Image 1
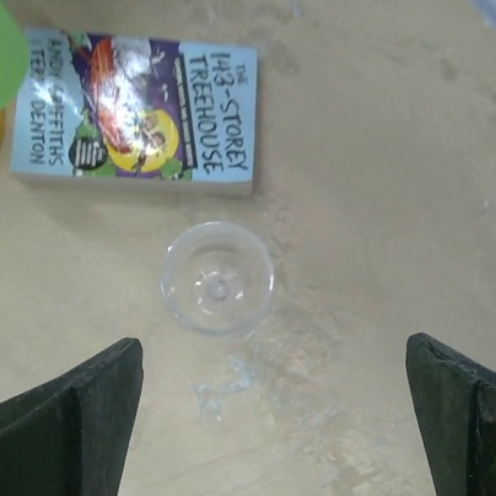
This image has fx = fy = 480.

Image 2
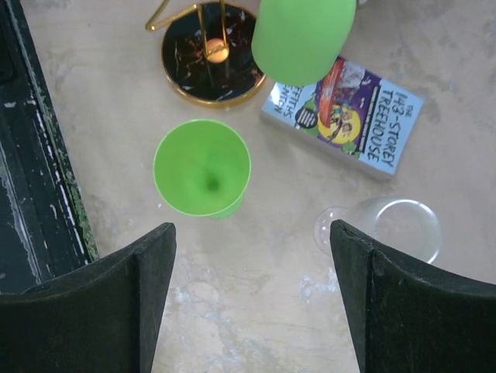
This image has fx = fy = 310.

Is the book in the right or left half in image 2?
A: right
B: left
A
